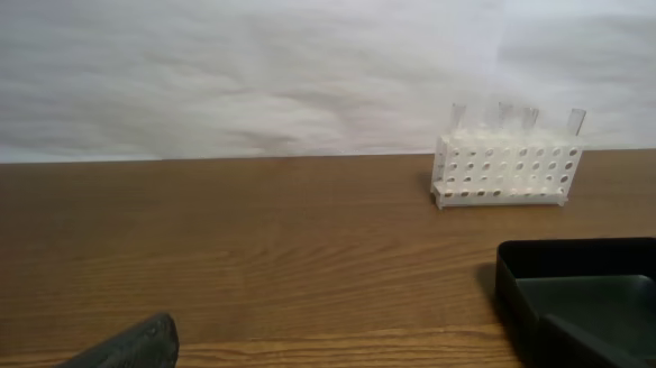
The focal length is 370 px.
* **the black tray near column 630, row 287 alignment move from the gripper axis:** right 26.2 cm / down 16.1 cm
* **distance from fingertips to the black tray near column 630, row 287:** 38.3 cm
